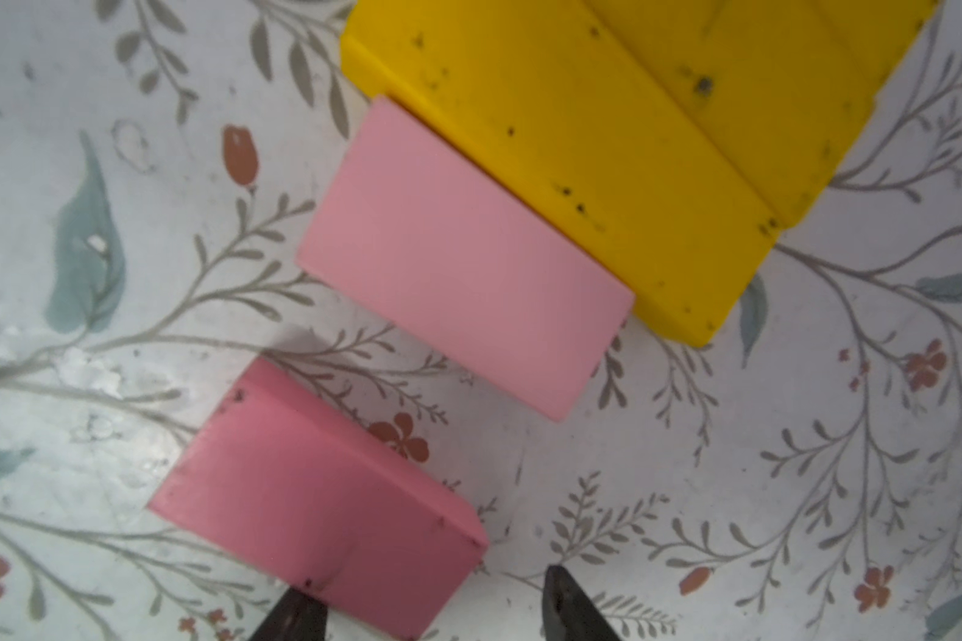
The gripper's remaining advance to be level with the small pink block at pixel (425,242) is 9 mm.
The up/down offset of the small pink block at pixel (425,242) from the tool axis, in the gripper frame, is 73 mm up.
